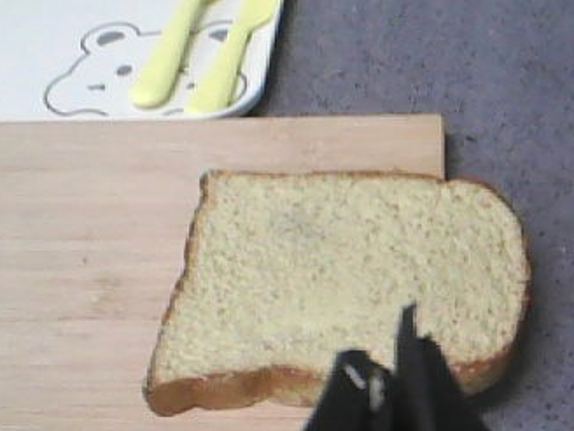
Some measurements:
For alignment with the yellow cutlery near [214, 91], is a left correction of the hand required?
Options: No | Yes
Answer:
Yes
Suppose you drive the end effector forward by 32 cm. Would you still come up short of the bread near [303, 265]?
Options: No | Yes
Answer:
No
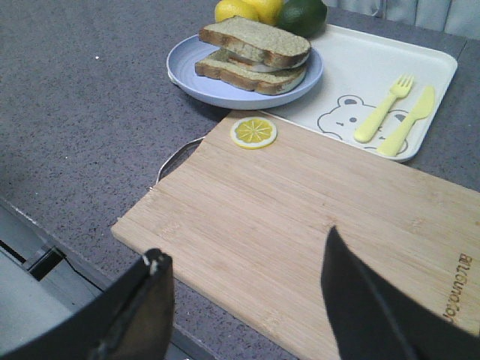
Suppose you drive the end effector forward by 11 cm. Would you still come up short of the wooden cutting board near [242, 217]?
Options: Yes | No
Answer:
Yes
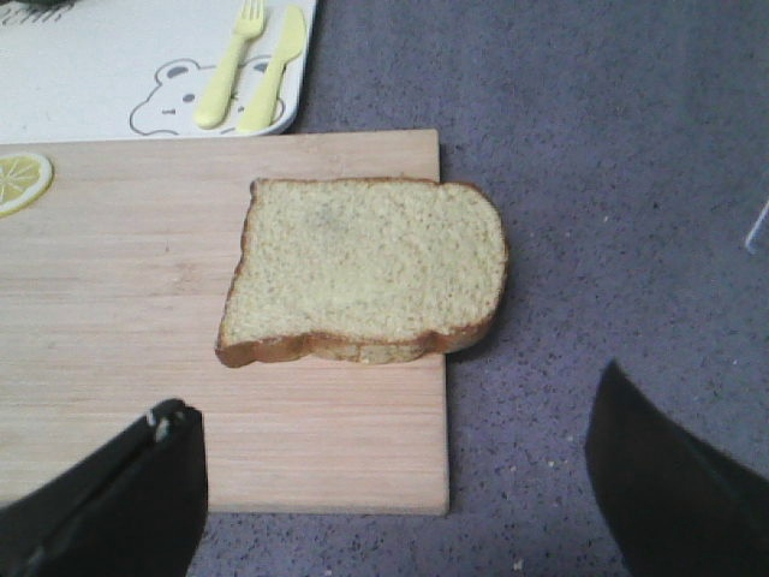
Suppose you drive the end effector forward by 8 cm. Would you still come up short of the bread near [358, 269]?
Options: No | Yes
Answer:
Yes
